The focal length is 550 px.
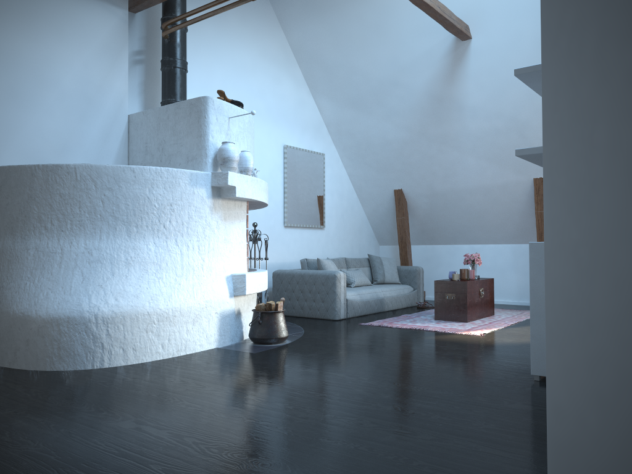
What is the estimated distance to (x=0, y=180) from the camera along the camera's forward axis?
4.58m

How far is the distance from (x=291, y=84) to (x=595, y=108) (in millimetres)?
7042

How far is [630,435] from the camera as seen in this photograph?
1.34m

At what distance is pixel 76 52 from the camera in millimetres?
5300

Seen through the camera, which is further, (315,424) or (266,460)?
(315,424)

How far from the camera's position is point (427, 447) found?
2416mm

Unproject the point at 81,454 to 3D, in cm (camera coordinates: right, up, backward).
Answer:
(-101, -94, -236)

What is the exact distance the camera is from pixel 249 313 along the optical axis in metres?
5.54

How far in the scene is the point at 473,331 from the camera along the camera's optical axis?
19.1ft

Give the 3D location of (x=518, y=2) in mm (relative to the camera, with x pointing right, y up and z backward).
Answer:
(2322, 2691, -6288)

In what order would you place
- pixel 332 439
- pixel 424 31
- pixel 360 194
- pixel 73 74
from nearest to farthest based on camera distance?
pixel 332 439
pixel 73 74
pixel 424 31
pixel 360 194

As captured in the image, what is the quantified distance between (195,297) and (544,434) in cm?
305

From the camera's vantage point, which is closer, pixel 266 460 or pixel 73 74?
pixel 266 460

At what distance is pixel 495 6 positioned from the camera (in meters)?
6.43

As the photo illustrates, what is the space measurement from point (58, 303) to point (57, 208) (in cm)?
85

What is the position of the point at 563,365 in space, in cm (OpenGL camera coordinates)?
(73, -38, -162)

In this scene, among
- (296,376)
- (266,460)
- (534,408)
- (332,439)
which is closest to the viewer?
(266,460)

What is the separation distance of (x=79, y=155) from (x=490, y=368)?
4.18 meters

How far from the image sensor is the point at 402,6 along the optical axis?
6.95 metres

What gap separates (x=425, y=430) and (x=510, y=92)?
18.2 feet

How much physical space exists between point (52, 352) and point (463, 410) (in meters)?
2.93

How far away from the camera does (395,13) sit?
7.06m

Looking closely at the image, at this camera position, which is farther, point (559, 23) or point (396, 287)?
point (396, 287)
